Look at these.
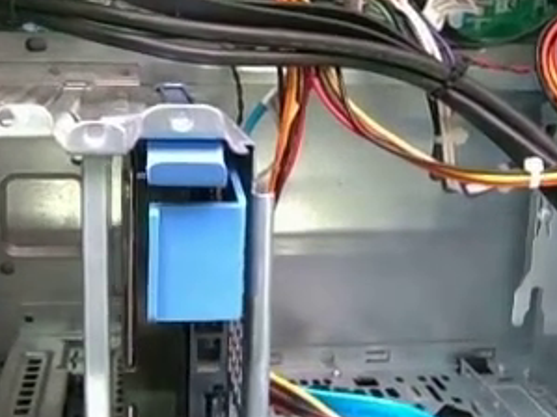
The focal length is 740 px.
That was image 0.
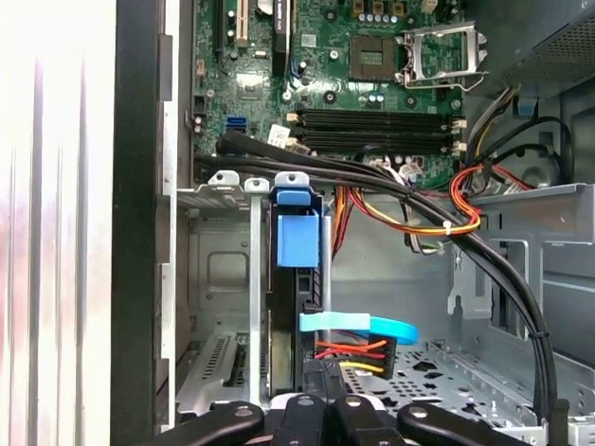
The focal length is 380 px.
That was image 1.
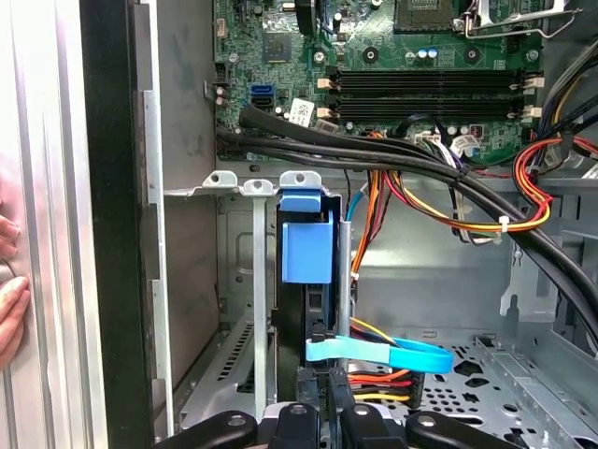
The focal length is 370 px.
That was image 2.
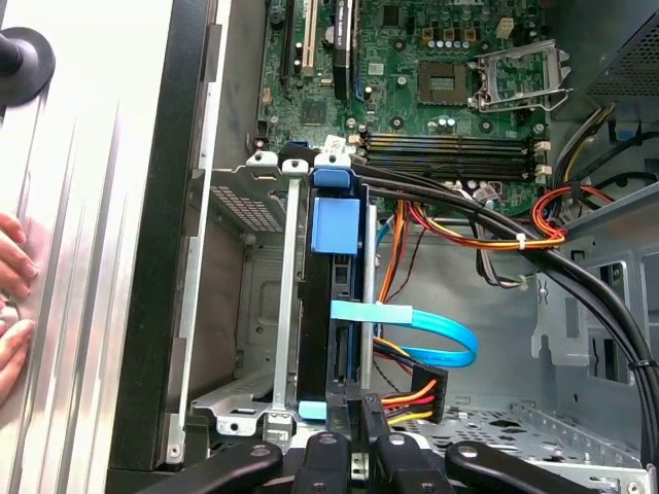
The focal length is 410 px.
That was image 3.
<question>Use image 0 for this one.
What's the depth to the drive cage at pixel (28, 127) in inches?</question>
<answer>Roughly 5.7 inches from the viewpoint.</answer>
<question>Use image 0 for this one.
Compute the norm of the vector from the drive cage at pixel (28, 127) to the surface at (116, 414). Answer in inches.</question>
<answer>The distance is about 2.8 inches.</answer>
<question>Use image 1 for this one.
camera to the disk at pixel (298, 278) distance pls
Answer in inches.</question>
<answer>The camera is 7.7 inches from the disk at pixel (298, 278).</answer>
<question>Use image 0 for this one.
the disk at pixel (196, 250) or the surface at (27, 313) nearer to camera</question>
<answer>The disk at pixel (196, 250), it seems.</answer>
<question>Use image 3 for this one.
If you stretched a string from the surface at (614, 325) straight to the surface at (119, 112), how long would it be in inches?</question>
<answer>Estimated: 16.7 inches.</answer>
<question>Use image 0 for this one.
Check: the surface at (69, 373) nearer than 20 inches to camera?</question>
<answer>yes</answer>
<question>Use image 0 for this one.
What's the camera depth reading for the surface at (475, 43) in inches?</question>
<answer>It's roughly 11.8 inches from the lens.</answer>
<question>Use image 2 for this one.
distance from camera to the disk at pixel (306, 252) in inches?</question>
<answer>It's about 6.3 inches away.</answer>
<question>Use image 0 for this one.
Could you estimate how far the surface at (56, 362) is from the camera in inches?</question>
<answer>It's roughly 11.7 inches from the lens.</answer>
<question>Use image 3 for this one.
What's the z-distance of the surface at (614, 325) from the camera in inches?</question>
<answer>Roughly 8.0 inches.</answer>
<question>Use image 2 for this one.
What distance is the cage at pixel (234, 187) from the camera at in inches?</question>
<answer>The cage at pixel (234, 187) sits about 6.3 inches away.</answer>
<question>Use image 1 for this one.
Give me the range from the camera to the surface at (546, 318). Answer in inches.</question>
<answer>Roughly 9.6 inches from the viewpoint.</answer>
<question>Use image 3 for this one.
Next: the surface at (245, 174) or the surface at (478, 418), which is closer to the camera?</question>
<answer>The surface at (245, 174), it seems.</answer>
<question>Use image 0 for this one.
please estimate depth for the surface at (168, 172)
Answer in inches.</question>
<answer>Approximately 5.9 inches.</answer>
